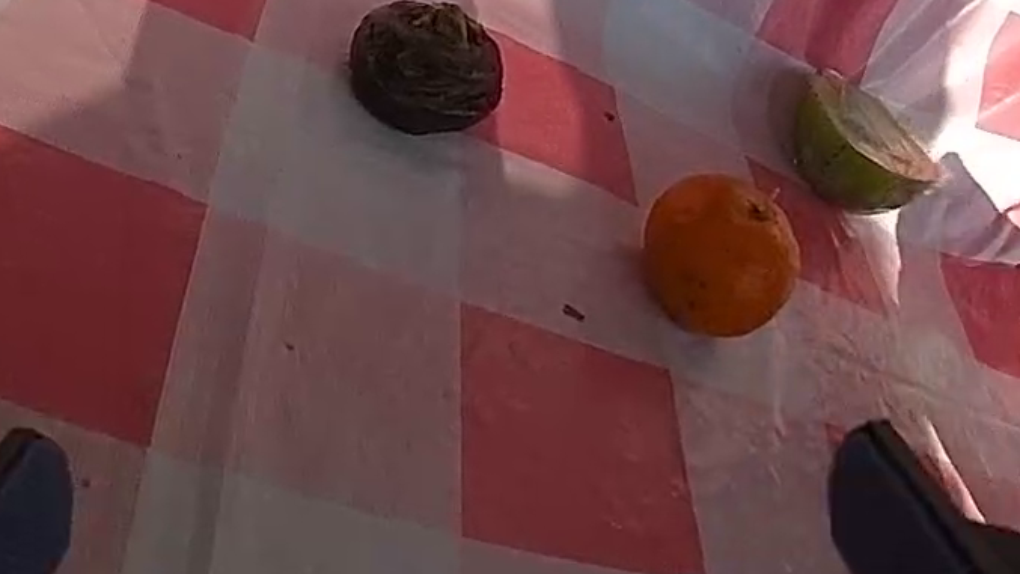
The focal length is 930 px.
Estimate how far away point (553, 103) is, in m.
0.275
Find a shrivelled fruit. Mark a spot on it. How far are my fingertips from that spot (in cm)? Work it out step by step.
Where the fingertips would meet: pixel (451, 421), depth ≈ 13.1 cm
Shrivelled fruit: pixel (427, 67), depth ≈ 22.1 cm
Ahead = object depth - fingertip depth = 22.1 - 13.1 = 9.0 cm
Right of the fingertips ≈ -0.6 cm
Down from the fingertips ≈ -6.1 cm
Straight-line distance = √(ahead² + right² + down²) = √(9.0² + (-0.6)² + (-6.1)²) = 10.9 cm
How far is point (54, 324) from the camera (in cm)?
14.4
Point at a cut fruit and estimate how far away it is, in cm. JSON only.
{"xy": [862, 161], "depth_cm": 30.4}
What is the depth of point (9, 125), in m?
0.167
